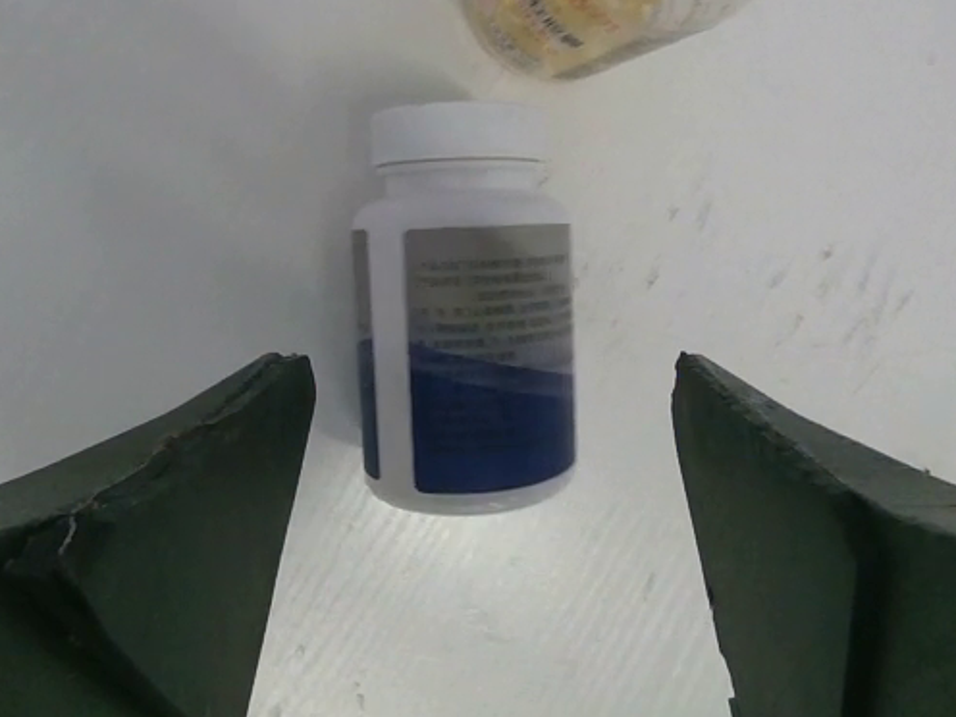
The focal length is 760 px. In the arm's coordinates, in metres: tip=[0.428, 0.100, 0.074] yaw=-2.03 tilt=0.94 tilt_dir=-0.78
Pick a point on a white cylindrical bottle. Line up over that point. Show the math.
White cylindrical bottle: at (463, 274)
Where the gripper would land: (477, 365)
Offset right in the picture: about -0.003 m
Offset up in the picture: about 0.019 m
Picture right, in the arm's axes = (cos(yaw), sin(yaw)) = (cos(-2.03), sin(-2.03)) = (-0.443, -0.896)
Picture up, in the arm's axes = (-sin(yaw), cos(yaw)) = (0.896, -0.443)
Move = offset right * picture right + offset up * picture up = -0.003 * (-0.443, -0.896) + 0.019 * (0.896, -0.443) = (0.018, -0.006) m
Goal = tip + move = (0.428, 0.100) + (0.018, -0.006) = (0.446, 0.094) m
Length of the move = sqrt(0.018^2 + (-0.006)^2) = 0.019 m
Lined up before the move (within 0.02 m)? 0.019 < 0.02, so yes
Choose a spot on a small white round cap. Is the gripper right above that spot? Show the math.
Small white round cap: at (438, 130)
Where the gripper would land: (477, 365)
Offset right in the picture: about -0.007 m
Offset up in the picture: about 0.048 m
Picture right, in the arm's axes = (cos(yaw), sin(yaw)) = (cos(-2.03), sin(-2.03)) = (-0.443, -0.896)
Picture up, in the arm's axes = (-sin(yaw), cos(yaw)) = (0.896, -0.443)
Move = offset right * picture right + offset up * picture up = -0.007 * (-0.443, -0.896) + 0.048 * (0.896, -0.443) = (0.046, -0.015) m
Goal = tip + move = (0.428, 0.100) + (0.046, -0.015) = (0.474, 0.085) m
Length of the move = sqrt(0.046^2 + (-0.015)^2) = 0.048 m
Lined up (within 0.02 m)? 0.048 >= 0.02, so no
